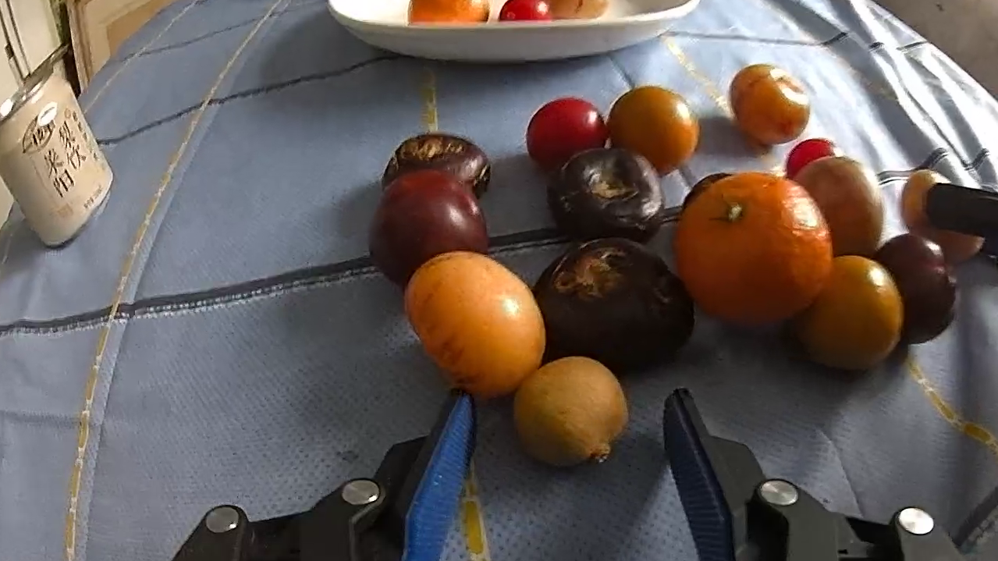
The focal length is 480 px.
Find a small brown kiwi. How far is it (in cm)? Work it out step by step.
Location: (570, 411)
Opposite edges: (516, 430), (624, 394)
Span in pixels = √((624 - 516)² + (430 - 394)²) = 114 px
Real span ≈ 2.8 cm
Distance from the camera = focal length · real span / span in pixels = 480 · 2.8 / 114 = 11.8 cm
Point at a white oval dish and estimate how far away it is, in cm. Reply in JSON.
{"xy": [637, 20], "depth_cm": 22.1}
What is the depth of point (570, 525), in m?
0.111
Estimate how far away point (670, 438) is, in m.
0.114
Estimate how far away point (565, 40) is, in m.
0.222
